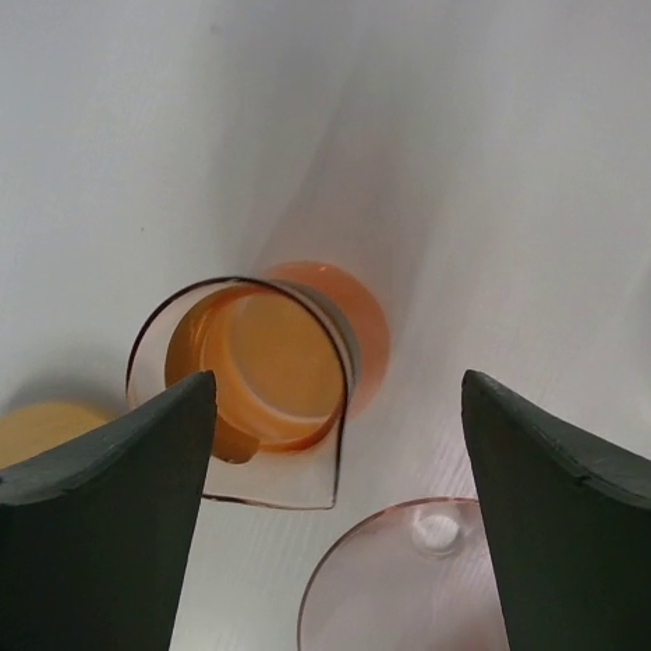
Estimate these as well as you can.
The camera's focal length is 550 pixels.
For the tan wooden disc seen at (23, 434), what's the left/right correction for the gripper? (Unit: cm) Return JSON. Positive means left. -> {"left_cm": 17.2}
How far ahead of the fingertips is the tan wooden disc seen at (23, 434), measured along the gripper's pointing direction? (Unit: cm) Return JSON. -> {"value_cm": 5.6}
